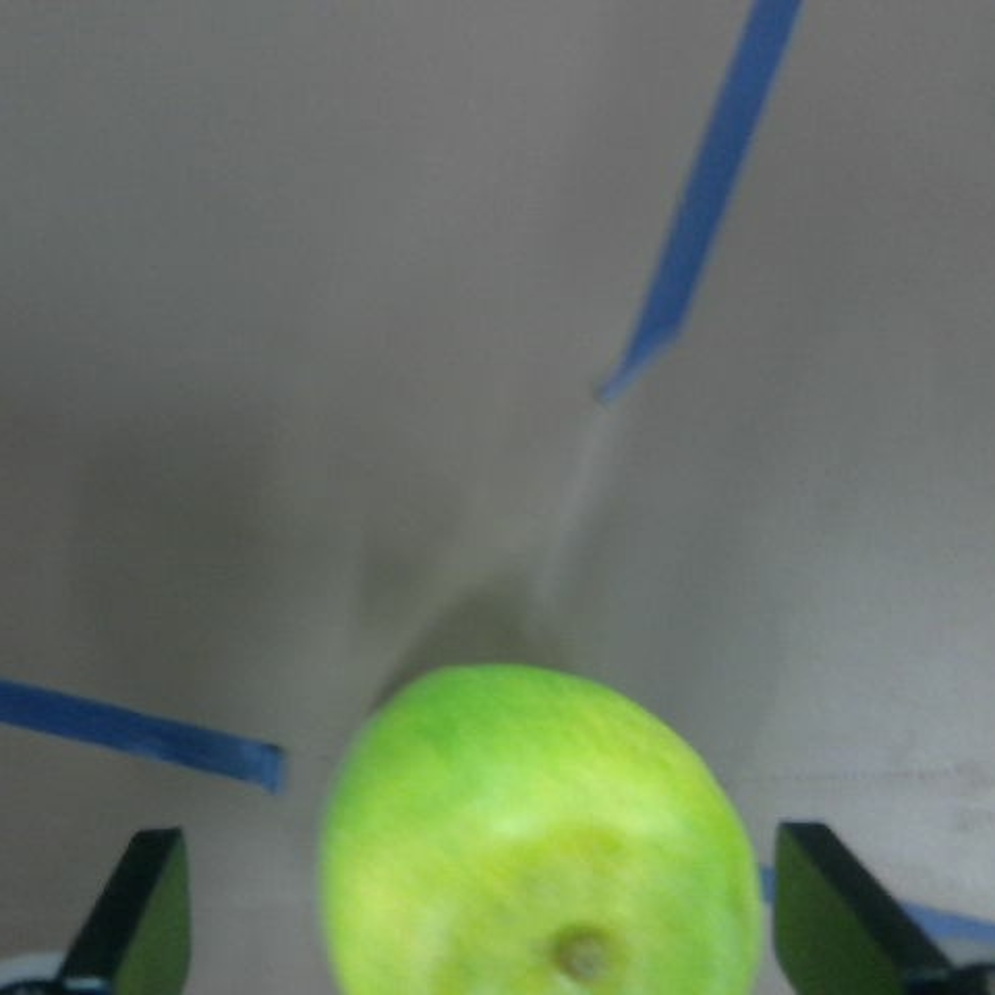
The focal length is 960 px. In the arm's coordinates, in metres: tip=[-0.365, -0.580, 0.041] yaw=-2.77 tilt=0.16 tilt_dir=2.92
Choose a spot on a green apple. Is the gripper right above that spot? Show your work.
Green apple: at (537, 832)
Spot straight below the gripper: (474, 846)
Gap right in the image ~ 0.010 m
Gap up in the image ~ 0.003 m
Image right, in the arm's axes = (cos(yaw), sin(yaw)) = (cos(-2.77), sin(-2.77)) = (-0.932, -0.363)
Image up, in the arm's axes = (-sin(yaw), cos(yaw)) = (0.363, -0.932)
Move = gap right * image right + gap up * image up = 0.010 * (-0.932, -0.363) + 0.003 * (0.363, -0.932) = (-0.008, -0.006) m
New position = tip + move = (-0.365, -0.580) + (-0.008, -0.006) = (-0.373, -0.586) m
Distance to move = sqrt((-0.008)**2 + (-0.006)**2) = 0.010 m
Lined up (within 0.02 m)? 0.010 < 0.02, so yes
